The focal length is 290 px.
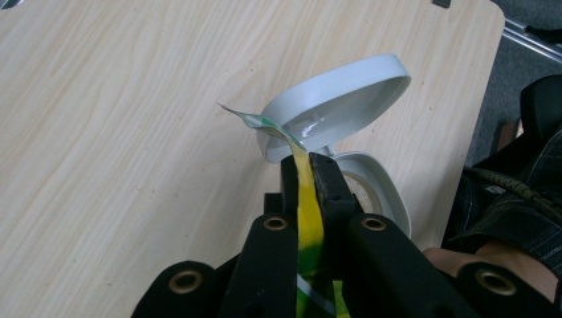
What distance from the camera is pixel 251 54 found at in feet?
1.003

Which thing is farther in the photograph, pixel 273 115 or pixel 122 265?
pixel 122 265

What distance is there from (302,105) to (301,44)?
228mm

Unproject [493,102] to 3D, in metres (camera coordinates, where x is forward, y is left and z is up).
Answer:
(1.074, -0.807, 0.210)

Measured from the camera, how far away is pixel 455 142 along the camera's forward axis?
1.015 ft

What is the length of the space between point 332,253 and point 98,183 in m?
0.258

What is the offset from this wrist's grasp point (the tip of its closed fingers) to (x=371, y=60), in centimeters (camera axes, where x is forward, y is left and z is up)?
(0.2, -2.6, 4.6)

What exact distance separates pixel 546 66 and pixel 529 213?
1.328m

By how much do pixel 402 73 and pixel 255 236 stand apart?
0.300 ft

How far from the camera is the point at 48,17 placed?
0.293 metres

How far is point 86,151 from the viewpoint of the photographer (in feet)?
0.882

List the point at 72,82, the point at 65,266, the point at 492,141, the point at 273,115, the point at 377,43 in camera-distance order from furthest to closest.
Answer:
the point at 492,141 > the point at 377,43 > the point at 72,82 > the point at 65,266 > the point at 273,115

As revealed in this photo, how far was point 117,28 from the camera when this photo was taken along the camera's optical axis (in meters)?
0.297

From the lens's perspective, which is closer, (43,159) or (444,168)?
(43,159)

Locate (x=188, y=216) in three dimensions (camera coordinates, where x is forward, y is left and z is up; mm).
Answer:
(266, 84, -54)

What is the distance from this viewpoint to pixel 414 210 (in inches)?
11.38

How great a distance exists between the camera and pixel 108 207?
0.260m

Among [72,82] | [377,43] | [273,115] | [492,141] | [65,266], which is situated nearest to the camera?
[273,115]

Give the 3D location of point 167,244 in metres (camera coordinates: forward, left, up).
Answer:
(0.259, 0.101, -0.078)

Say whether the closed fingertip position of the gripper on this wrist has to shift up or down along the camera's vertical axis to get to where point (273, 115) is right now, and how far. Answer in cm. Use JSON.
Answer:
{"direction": "up", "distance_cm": 2.3}

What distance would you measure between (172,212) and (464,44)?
1.228 ft

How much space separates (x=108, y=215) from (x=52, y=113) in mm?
115

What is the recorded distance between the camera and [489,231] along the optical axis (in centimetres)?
21.9

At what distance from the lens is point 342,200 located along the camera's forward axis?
83 millimetres

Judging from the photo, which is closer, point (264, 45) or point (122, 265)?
point (122, 265)

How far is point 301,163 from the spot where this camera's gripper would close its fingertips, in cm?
1.4

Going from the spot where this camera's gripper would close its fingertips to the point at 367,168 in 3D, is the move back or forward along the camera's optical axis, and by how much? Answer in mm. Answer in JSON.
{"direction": "forward", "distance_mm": 80}
